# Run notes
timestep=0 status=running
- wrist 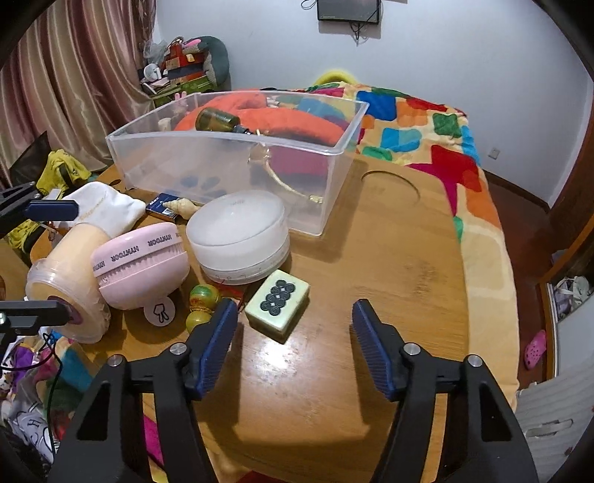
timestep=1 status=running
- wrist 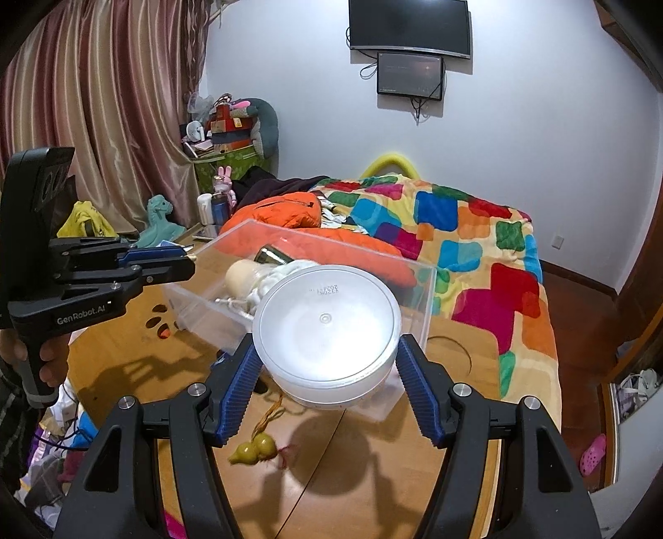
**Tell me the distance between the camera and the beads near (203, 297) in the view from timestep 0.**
11.9 centimetres.

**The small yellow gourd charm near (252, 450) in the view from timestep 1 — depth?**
15.7 centimetres.

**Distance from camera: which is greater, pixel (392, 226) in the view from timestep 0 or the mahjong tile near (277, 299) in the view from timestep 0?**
Pixel (392, 226) in the view from timestep 0.

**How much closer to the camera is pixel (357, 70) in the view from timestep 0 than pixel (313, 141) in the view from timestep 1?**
48.6 centimetres.

